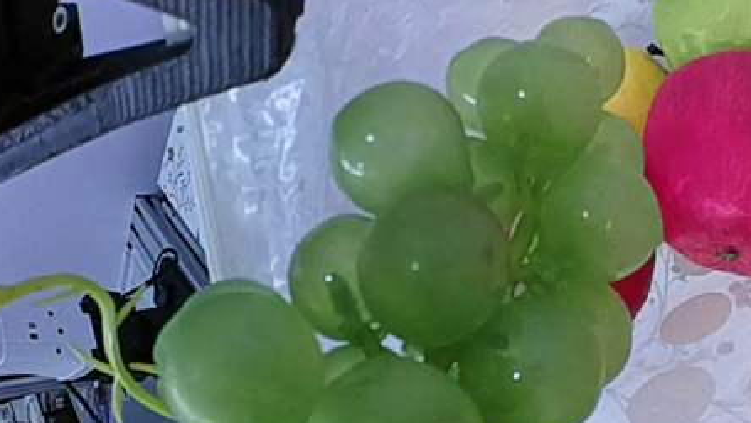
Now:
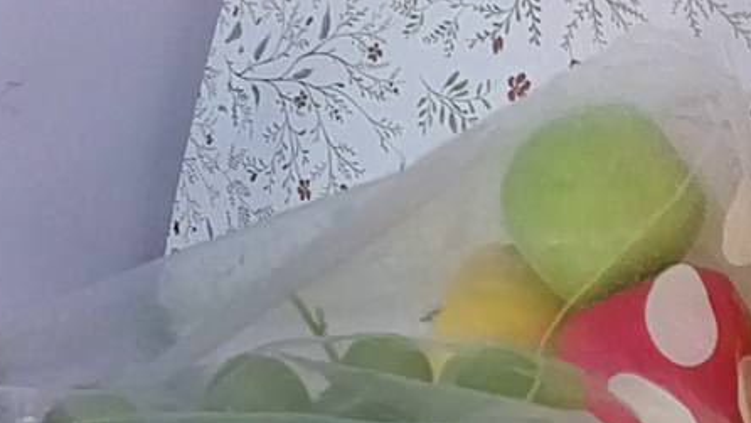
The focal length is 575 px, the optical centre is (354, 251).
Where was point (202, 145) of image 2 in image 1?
hidden
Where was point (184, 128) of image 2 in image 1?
hidden
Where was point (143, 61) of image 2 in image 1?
out of view
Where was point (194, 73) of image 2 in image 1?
out of view
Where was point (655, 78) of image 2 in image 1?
out of view
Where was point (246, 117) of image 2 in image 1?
out of view
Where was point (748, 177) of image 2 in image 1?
out of view
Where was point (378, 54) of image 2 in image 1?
out of view
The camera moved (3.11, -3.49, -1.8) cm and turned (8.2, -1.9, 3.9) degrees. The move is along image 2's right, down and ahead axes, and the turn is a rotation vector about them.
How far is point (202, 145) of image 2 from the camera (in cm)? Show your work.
In image 1: hidden, so can't triangulate
Depth by eye ≈ 60.0 cm
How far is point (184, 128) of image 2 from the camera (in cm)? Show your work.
In image 1: hidden, so can't triangulate
Depth by eye ≈ 66.8 cm
